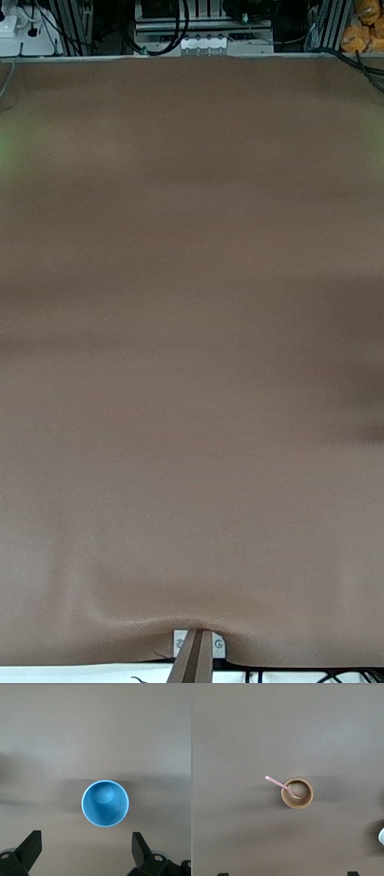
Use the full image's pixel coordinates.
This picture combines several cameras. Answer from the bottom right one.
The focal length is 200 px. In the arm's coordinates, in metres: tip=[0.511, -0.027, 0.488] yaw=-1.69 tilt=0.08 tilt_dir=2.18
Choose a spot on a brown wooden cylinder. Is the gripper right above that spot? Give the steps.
Brown wooden cylinder: at (297, 793)
Where the gripper would land: (305, 798)
Error right in the image: about -0.026 m
Error up in the image: about 0.010 m
Image right, in the arm's axes = (cos(yaw), sin(yaw)) = (cos(-1.69), sin(-1.69)) = (-0.119, -0.993)
Image up, in the arm's axes = (-sin(yaw), cos(yaw)) = (0.993, -0.119)
Move = error right * image right + error up * image up = -0.026 * (-0.119, -0.993) + 0.010 * (0.993, -0.119) = (0.013, 0.025) m
New position = tip + move = (0.511, -0.027) + (0.013, 0.025) = (0.524, -0.002) m
Distance to move = sqrt(0.013^2 + 0.025^2) = 0.028 m
Lined up (within 0.02 m)? 0.028 >= 0.02, so no
